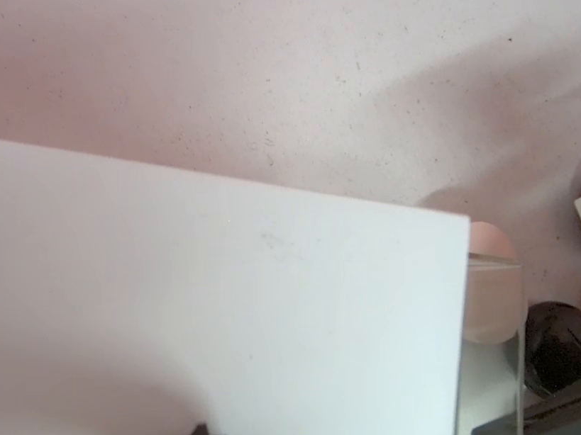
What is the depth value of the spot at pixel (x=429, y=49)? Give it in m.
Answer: Close to 0.319 m.
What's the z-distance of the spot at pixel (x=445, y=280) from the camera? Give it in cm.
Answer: Its depth is about 11.0 cm.
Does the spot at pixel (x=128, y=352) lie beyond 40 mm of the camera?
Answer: Yep
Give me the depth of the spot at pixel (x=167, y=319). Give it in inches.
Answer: 3.6 in from the camera.
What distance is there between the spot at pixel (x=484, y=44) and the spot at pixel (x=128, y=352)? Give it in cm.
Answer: My estimate is 31.5 cm.
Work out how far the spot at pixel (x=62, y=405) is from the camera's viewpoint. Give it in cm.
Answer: Its depth is about 8.4 cm.
